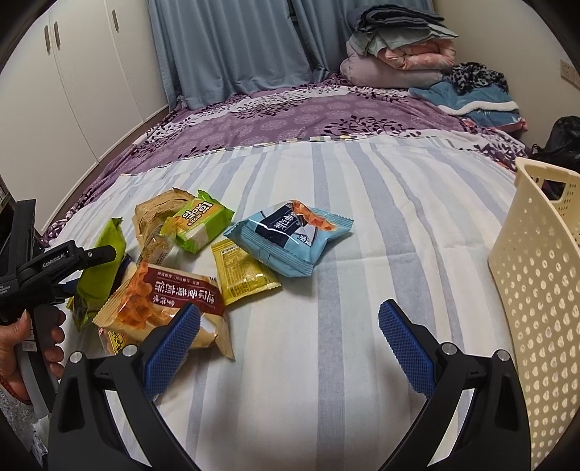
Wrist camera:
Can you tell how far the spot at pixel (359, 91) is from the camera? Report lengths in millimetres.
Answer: 886mm
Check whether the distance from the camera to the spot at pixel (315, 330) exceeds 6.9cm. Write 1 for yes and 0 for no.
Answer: 1
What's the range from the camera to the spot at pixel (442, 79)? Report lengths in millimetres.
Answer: 726mm
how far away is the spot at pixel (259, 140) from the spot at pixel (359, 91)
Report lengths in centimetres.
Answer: 66.2cm
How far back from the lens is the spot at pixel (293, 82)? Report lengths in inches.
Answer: 43.7in
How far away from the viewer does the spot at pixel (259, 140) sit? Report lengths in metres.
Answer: 0.628m
